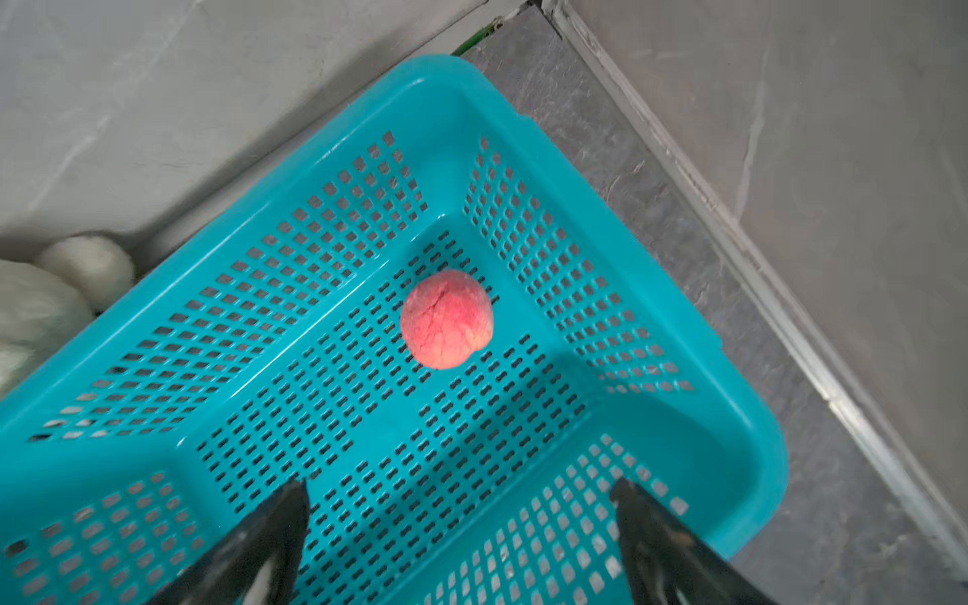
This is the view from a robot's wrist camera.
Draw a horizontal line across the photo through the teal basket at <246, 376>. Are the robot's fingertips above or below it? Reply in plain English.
The robot's fingertips appear below the teal basket at <246, 376> in the photo.

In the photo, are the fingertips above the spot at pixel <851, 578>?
Yes.

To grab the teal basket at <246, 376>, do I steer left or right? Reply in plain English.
That's left.

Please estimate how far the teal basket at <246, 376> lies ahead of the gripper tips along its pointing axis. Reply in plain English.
I'd say 0.141 metres.

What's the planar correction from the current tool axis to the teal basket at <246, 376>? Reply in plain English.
The gripper should go 0.167 metres left and 0.073 metres down.

